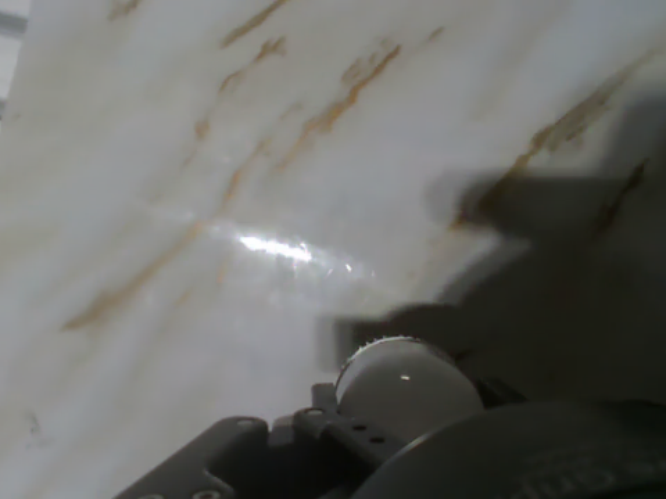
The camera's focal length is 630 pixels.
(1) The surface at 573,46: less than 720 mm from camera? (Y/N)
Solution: Y
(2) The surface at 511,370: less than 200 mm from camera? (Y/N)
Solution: N
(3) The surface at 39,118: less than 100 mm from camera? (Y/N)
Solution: N
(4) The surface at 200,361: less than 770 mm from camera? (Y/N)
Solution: Y
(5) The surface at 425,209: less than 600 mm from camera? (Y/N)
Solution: Y
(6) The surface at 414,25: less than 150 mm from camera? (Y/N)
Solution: N
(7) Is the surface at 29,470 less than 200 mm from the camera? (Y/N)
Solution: N
